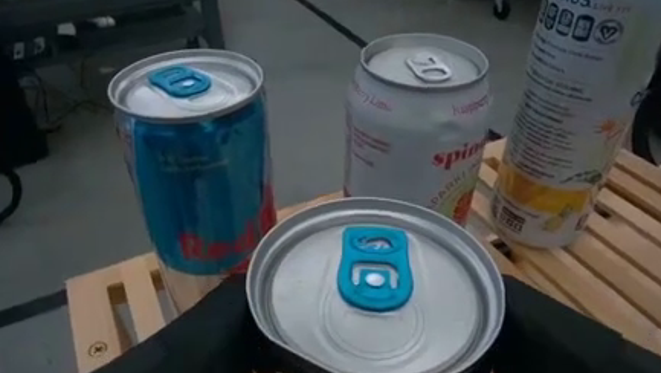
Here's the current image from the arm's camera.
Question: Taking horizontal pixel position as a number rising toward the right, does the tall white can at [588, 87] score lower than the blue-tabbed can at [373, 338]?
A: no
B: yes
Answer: A

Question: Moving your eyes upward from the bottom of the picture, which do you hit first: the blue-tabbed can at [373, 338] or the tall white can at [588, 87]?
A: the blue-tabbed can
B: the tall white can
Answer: A

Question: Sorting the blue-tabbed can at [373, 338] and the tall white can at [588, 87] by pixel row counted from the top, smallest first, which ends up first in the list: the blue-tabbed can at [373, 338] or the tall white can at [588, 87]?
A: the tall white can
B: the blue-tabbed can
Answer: A

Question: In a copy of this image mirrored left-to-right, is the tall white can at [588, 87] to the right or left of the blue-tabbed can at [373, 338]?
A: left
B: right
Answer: A

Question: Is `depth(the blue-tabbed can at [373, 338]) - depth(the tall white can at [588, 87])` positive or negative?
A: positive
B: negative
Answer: B

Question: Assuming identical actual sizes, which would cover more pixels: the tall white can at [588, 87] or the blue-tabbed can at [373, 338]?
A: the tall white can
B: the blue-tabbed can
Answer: B

